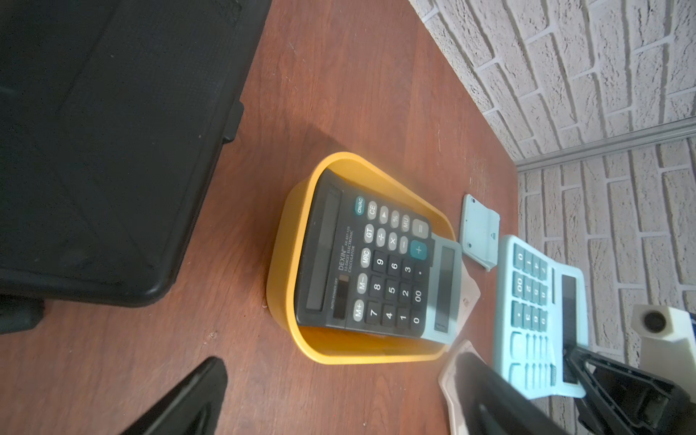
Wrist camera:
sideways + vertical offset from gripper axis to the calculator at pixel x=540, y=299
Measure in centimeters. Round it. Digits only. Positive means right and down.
[18, 7]
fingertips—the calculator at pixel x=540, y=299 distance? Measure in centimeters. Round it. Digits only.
22
